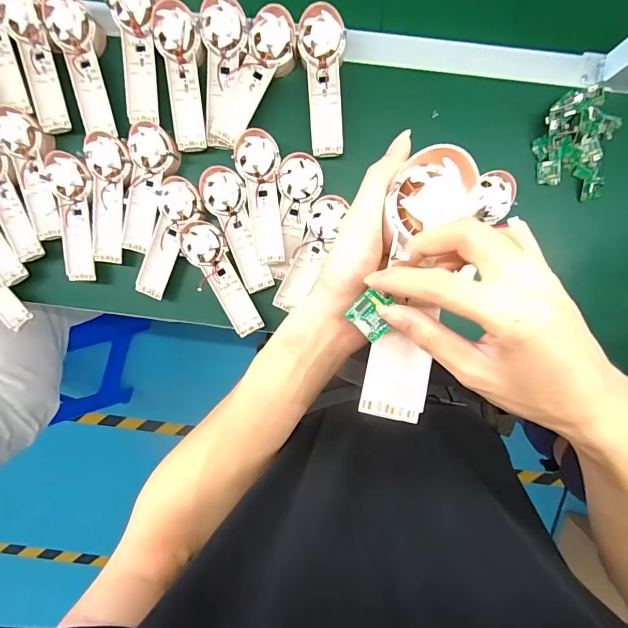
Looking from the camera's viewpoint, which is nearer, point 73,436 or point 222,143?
point 222,143

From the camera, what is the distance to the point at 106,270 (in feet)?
2.040

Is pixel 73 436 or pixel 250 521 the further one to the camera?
pixel 73 436

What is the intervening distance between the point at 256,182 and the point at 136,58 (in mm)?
238

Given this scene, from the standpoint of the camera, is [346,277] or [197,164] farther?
[197,164]

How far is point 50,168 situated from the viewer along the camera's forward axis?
0.591 m

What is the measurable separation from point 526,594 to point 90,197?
672 mm

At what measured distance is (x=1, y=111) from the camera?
57.9cm

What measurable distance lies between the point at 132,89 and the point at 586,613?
2.411 ft

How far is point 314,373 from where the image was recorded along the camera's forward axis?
28.9cm

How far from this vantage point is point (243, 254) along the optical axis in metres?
0.594

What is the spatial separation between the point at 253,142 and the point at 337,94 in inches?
5.14

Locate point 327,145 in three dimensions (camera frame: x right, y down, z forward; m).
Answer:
(0.020, -0.233, 0.569)

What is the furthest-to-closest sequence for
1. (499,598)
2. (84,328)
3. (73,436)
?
(73,436) → (84,328) → (499,598)

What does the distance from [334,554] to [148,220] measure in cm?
53.4

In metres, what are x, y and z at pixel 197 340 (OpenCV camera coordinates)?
(-0.435, 0.103, 1.499)

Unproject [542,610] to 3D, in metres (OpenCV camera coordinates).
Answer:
(0.114, 0.148, 0.186)

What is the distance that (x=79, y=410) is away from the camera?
4.163 feet

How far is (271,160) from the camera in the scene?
1.856ft

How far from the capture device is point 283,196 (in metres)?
0.576

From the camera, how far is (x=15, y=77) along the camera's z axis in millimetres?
611

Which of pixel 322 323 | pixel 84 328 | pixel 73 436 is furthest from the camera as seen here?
pixel 73 436

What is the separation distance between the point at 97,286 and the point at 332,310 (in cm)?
50.4
